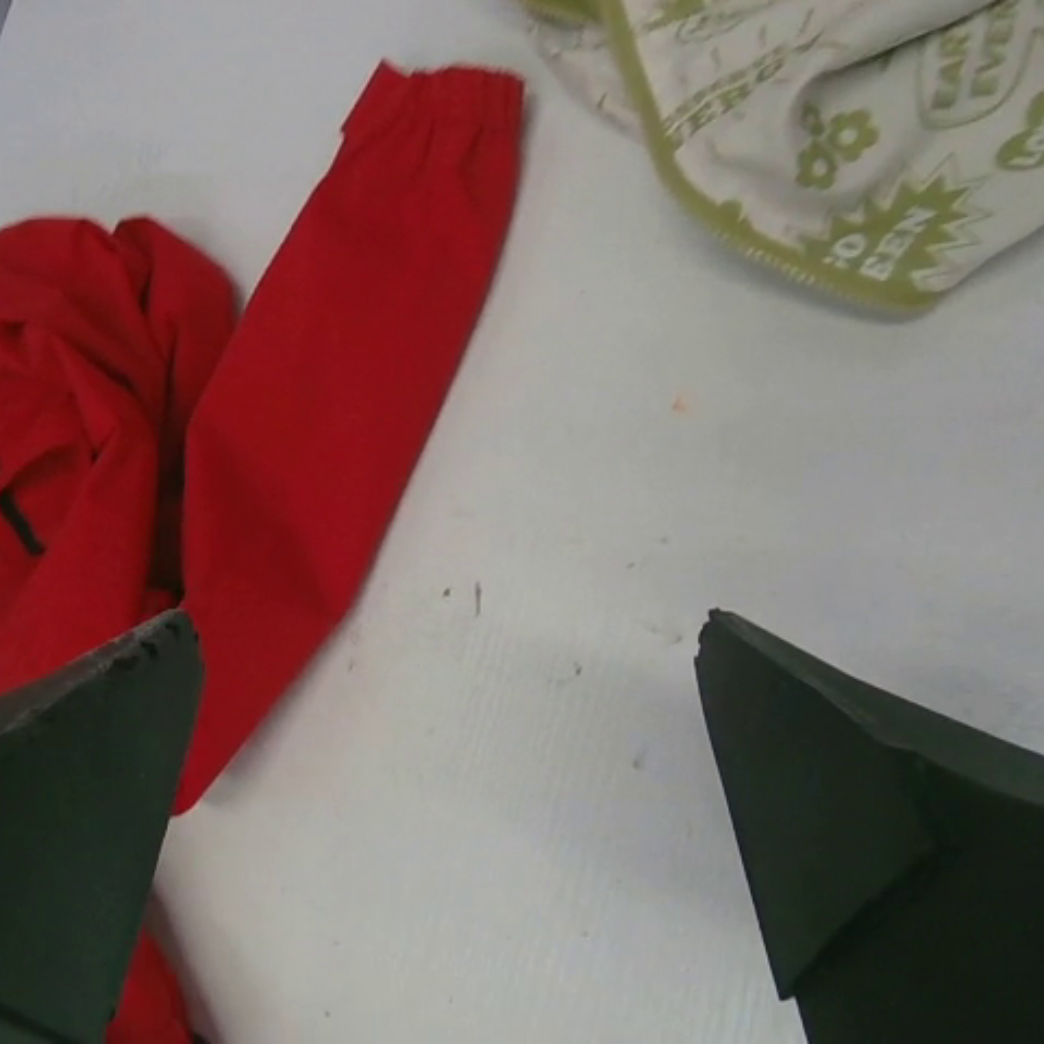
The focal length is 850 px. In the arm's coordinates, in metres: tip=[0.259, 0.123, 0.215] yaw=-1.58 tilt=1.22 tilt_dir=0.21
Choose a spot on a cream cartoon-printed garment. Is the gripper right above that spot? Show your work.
Cream cartoon-printed garment: pixel (873, 146)
Where the gripper would land: (721, 702)
Offset right in the image ≈ 0.077 m
Offset up in the image ≈ 0.183 m
Image right, in the arm's axes = (cos(yaw), sin(yaw)) = (cos(-1.58), sin(-1.58)) = (-0.009, -1.000)
Image up, in the arm's axes = (-sin(yaw), cos(yaw)) = (1.000, -0.009)
Move = offset right · image right + offset up · image up = 0.077 · (-0.009, -1.000) + 0.183 · (1.000, -0.009) = (0.182, -0.079) m
Goal = tip + move = (0.259, 0.123) + (0.182, -0.079) = (0.441, 0.044) m
Distance to move = √(0.182² + (-0.079)²) = 0.198 m
Lined up (within 0.02 m)? 0.198 ≥ 0.02, so no
